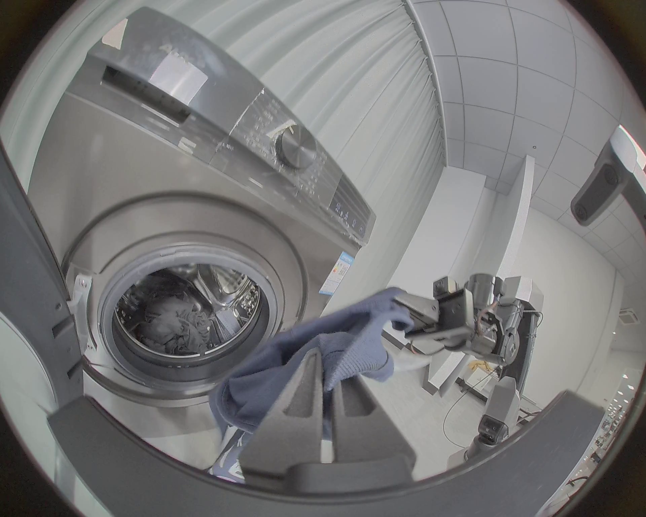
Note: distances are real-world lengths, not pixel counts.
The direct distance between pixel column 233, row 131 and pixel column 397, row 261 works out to 254.6 cm.
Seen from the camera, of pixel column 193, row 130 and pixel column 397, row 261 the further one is pixel column 397, row 261.
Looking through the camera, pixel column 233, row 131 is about 14.9 cm away.
